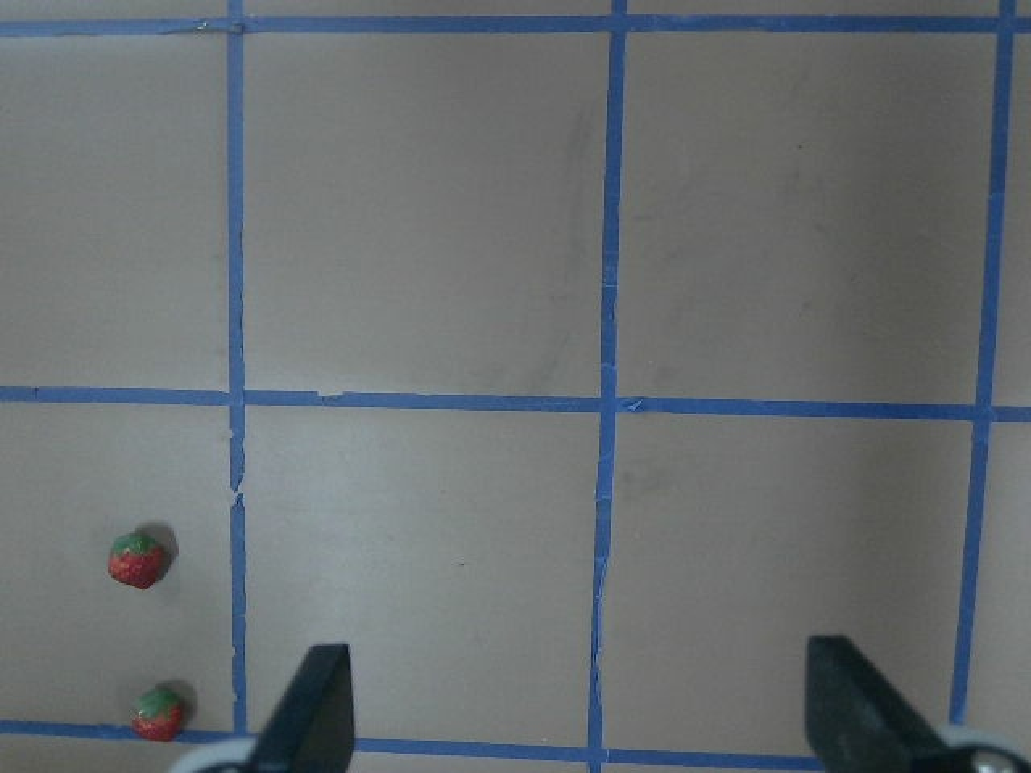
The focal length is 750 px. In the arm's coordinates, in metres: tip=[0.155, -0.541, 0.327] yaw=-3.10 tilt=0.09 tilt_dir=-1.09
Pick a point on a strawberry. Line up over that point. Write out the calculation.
Strawberry: at (137, 559)
Spot straight below the gripper: (562, 466)
Error right in the image: about -0.272 m
Error up in the image: about -0.053 m
Image right, in the arm's axes = (cos(yaw), sin(yaw)) = (cos(-3.10), sin(-3.10)) = (-0.999, -0.042)
Image up, in the arm's axes = (-sin(yaw), cos(yaw)) = (0.042, -0.999)
Move = error right * image right + error up * image up = -0.272 * (-0.999, -0.042) + (-0.053) * (0.042, -0.999) = (0.270, 0.064) m
Goal = tip + move = (0.155, -0.541) + (0.270, 0.064) = (0.425, -0.477) m
Distance to move = sqrt(0.270^2 + 0.064^2) = 0.277 m
Lined up already (within 0.02 m)? 0.277 >= 0.02, so no
